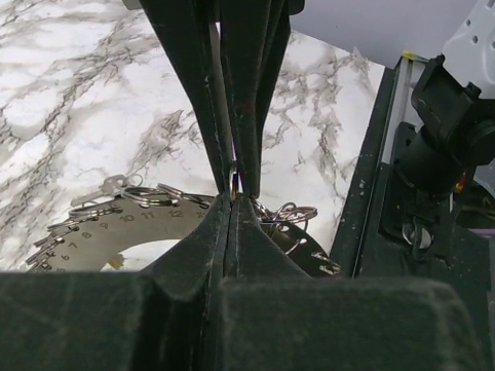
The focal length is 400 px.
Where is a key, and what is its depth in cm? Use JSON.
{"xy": [114, 181], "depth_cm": 37.0}
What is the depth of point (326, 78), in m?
0.58
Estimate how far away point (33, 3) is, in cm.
55.2
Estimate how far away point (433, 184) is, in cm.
42.5
